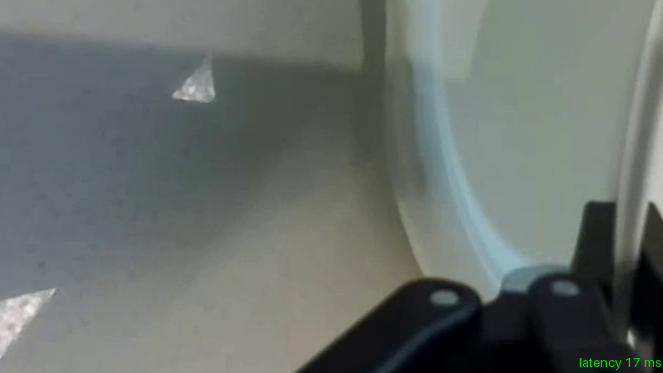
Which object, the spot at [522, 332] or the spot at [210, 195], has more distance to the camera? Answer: spot at [210, 195]
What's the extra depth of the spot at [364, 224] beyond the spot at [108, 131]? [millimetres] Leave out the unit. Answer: 40
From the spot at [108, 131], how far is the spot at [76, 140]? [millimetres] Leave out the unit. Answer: 6
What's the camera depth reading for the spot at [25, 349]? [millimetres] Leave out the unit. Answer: 149
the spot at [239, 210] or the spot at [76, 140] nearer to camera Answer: spot at [76, 140]
